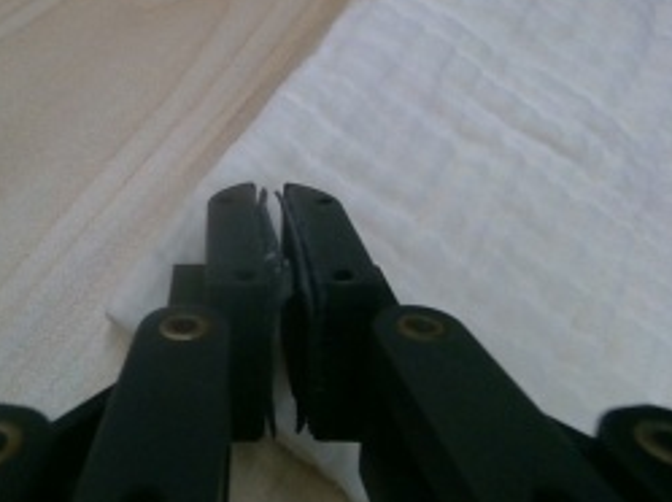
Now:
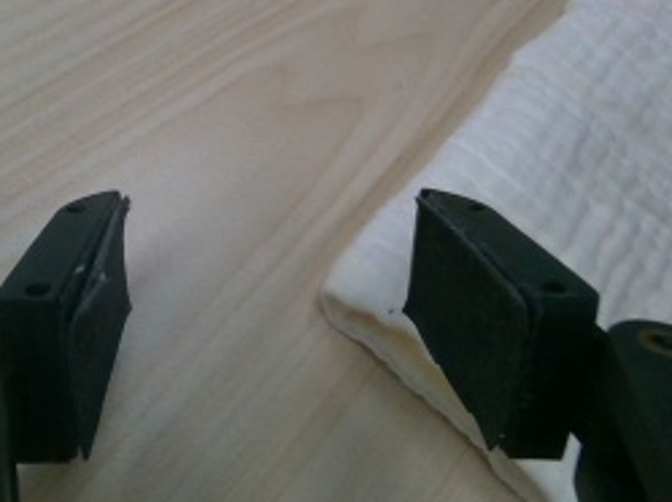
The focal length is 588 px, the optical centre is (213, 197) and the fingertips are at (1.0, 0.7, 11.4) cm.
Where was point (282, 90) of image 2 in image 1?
out of view
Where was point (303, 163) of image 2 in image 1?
[159, 67]
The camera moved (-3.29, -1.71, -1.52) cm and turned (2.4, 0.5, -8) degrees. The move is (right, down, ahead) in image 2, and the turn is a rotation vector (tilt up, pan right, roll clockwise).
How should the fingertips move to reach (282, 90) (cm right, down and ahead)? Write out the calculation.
Same point in image 1: out of view, so can't triangulate
Depth by eye ≈ 16.1 cm
Right of the camera = (x − centre x) × depth ÷ focal length = (282 − 213) × 16.1 ÷ 588 = 1.9 cm
Down from the camera = (y − centre y) × depth ÷ focal length = (90 − 197) × 16.1 ÷ 588 = -2.9 cm
Offset = (right, down, depth) − fingertips = (1.9, -2.9, 16.1) − (1.0, 0.7, 11.4) = (0.9, -3.6, 4.7) cm
Between the fingers? no
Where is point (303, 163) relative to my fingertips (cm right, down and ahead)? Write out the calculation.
Same point in image 1: (159, 67)
Lens distortion: small
Corrected for the turn = (159, 67) rotated by (-2.4, -0.5, 8) degrees = (171, 86)
Parallax in x = 171 − 303 = -132 px
Pixels from centre = 171 − 213 = -42 px
Depth = (focal length × move right − pixels from centre × move ahead) ÷ parallax = (588 × (-3.29) − (-42) × (-1.52)) ÷ (-132) = (-1934.52 − 63.84) ÷ (-132) = -1998.36 ÷ (-132) = 15.1 cm
Right of the camera = (x − centre x) × depth ÷ focal length = (303 − 213) × 15.1 ÷ 588 = 2.3 cm
Down from the camera = (y − centre y) × depth ÷ focal length = (163 − 197) × 15.1 ÷ 588 = -0.9 cm
Offset = (right, down, depth) − fingertips = (2.3, -0.9, 15.1) − (1.0, 0.7, 11.4) = (1.3, -1.6, 3.7) cm
Between the fingers? no
